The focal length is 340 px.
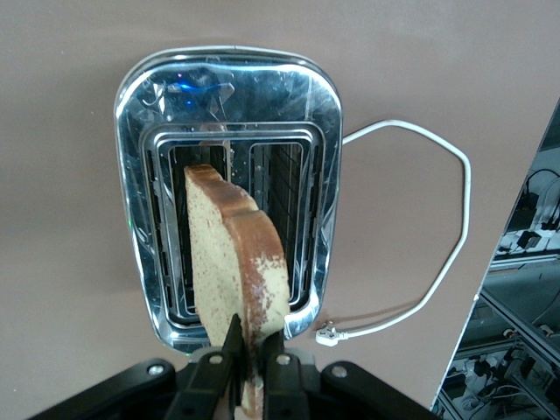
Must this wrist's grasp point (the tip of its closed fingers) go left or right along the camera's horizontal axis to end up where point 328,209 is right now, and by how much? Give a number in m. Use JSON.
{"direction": "right", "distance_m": 0.047}

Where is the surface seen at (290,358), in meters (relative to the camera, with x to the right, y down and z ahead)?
(0.003, 0.051, 0.118)

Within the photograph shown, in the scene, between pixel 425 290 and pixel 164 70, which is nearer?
pixel 164 70

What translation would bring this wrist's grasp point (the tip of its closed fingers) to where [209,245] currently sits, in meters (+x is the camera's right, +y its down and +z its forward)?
(-0.026, -0.042, 0.009)

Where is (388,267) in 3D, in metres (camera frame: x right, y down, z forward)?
(0.172, 0.091, 0.551)

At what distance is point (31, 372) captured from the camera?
1.549 ft

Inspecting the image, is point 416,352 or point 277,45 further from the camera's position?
point 416,352

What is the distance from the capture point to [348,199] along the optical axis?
47.4cm

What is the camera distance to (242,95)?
0.685 ft

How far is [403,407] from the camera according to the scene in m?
0.093

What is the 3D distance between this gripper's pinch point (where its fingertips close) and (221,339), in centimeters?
2.8

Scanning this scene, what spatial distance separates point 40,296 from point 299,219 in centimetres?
37.3

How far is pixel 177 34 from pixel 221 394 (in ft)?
1.139

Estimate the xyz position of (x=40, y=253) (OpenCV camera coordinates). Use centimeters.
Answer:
(-29.0, 5.0, 40.2)

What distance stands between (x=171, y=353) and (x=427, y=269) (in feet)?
1.441

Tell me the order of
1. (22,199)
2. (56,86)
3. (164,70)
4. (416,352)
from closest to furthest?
(164,70)
(56,86)
(22,199)
(416,352)

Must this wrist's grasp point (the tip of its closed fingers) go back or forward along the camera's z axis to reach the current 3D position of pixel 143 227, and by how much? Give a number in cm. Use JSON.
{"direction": "forward", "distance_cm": 7.0}

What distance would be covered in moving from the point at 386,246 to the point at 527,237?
142.5 cm

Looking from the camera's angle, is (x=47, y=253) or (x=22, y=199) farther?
(x=47, y=253)

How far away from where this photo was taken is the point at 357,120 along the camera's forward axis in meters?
0.428

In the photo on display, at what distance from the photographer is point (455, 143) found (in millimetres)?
478

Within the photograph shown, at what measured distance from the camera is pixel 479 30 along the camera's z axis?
416 millimetres

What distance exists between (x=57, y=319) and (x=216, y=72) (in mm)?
424

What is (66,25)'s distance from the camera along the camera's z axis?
0.315 meters

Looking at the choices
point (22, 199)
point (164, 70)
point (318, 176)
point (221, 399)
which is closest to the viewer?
point (221, 399)

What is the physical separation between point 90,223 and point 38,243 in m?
0.064

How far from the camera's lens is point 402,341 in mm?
646
